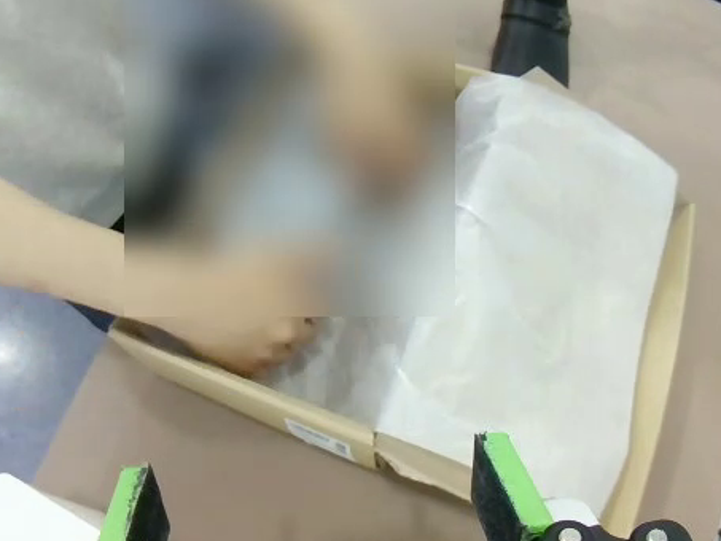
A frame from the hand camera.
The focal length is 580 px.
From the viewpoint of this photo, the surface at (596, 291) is 0.45 m away.
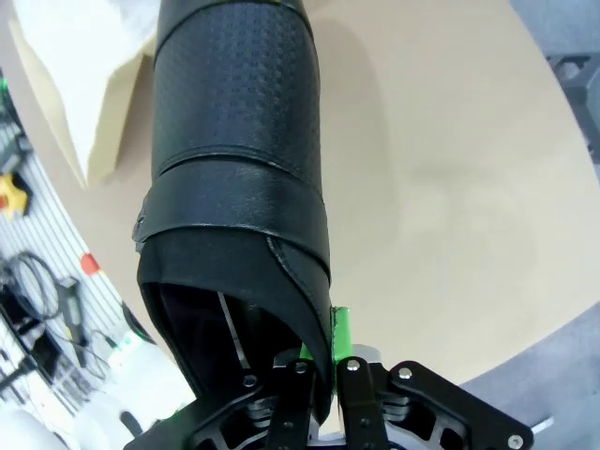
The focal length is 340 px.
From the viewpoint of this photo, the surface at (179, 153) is 0.11 m away.
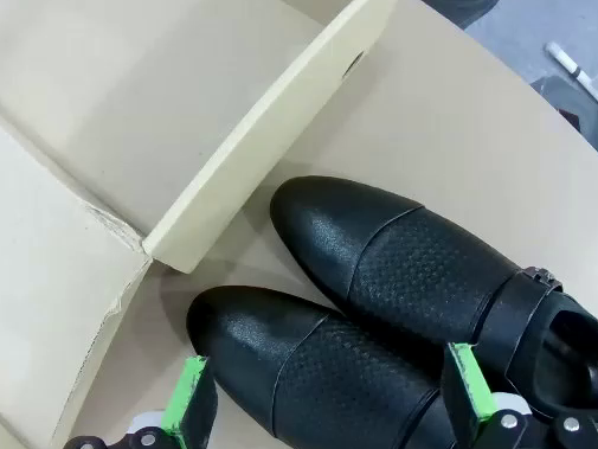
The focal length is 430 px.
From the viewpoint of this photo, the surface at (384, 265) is 0.23 m away.
